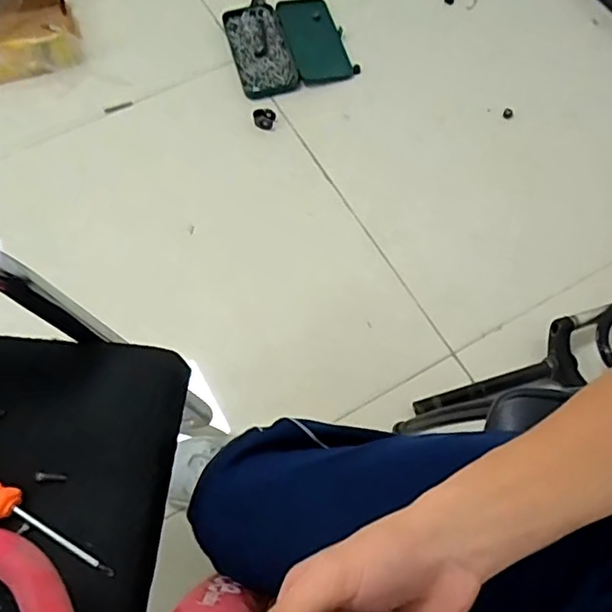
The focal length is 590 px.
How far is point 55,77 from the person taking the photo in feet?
4.040

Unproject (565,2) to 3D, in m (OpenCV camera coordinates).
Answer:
(0.577, -0.674, 1.312)

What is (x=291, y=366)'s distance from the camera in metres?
1.010

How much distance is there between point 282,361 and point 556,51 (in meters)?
0.893

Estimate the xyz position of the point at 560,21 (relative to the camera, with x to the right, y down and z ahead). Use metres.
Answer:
(0.555, -0.620, 1.288)

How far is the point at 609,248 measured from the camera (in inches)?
48.49

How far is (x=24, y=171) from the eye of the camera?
4.021 ft

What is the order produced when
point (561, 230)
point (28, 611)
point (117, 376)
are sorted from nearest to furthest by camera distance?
point (28, 611) → point (117, 376) → point (561, 230)

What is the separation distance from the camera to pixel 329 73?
1.266 meters

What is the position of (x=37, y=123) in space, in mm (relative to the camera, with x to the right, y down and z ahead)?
(-560, -380, 1231)

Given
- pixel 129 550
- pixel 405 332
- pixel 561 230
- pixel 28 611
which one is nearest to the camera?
pixel 28 611

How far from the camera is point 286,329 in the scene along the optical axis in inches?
40.27

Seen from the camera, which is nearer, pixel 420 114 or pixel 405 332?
pixel 405 332

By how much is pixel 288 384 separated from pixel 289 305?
0.452 ft

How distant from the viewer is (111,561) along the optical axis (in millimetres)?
459

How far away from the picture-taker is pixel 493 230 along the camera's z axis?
1178 millimetres

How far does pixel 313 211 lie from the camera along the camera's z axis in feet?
3.711

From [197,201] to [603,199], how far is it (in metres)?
0.834

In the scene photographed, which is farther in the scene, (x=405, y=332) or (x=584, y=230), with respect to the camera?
(x=584, y=230)

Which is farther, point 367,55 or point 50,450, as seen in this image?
point 367,55

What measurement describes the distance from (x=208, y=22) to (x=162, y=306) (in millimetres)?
678

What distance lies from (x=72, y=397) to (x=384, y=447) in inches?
10.92

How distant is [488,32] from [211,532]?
1236 millimetres
